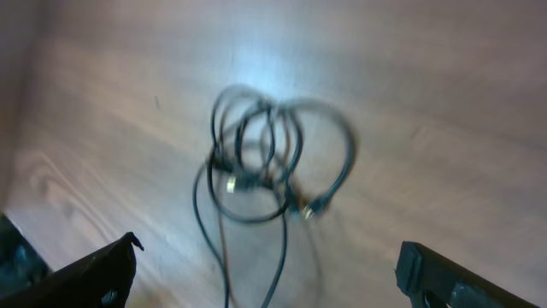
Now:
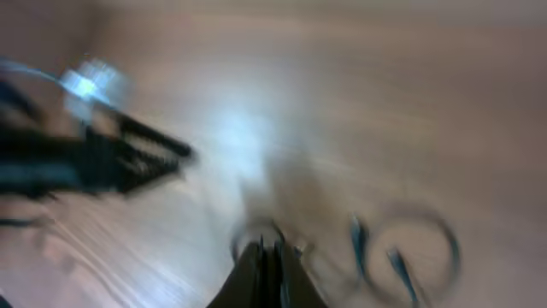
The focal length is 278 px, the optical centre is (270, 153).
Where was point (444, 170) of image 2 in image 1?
[470, 105]
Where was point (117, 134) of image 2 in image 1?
out of view
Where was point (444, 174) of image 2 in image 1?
[469, 109]
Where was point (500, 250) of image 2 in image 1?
[536, 213]
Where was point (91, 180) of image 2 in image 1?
moved
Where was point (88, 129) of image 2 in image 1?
moved
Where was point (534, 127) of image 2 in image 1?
out of view
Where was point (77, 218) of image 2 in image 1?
[70, 166]
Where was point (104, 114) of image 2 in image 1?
out of view
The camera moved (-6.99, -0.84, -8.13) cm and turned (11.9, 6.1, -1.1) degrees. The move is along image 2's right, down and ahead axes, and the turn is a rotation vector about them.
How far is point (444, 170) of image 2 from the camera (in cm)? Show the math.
In image 1: (470, 105)
Lens distortion: small
With the camera's turn undone = (470, 105) rotated by (-11.9, -6.1, 1.1) degrees = (426, 168)
Shift in x = 426 − 444 = -18 px
Pixels from centre = 426 − 270 = 156 px
Depth = (focal length × move right − pixels from centre × move ahead) / shift = (278 × (-6.99) − 156 × (-8.13)) / (-18) = (-1943.22 − (-1268.28)) / (-18) = -674.94 / (-18) = 37.5 cm
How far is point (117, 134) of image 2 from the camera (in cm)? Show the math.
In image 1: out of view, so can't triangulate
Depth by eye ≈ 23.4 cm
